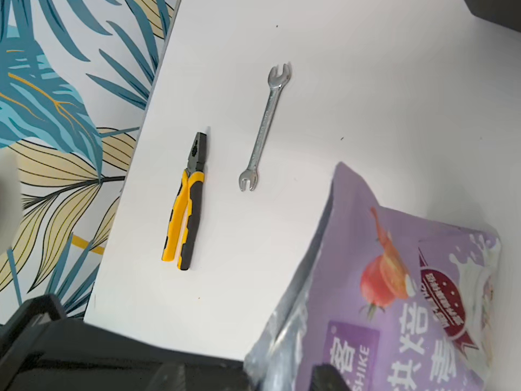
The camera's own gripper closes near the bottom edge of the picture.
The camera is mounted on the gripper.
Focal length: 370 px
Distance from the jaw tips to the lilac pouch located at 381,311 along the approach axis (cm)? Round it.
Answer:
5
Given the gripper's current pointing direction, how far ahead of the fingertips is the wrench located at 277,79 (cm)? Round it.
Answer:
38
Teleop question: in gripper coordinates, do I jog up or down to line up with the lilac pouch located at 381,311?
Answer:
down
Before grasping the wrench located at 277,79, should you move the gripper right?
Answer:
Yes
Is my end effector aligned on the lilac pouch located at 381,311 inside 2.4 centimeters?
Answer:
No
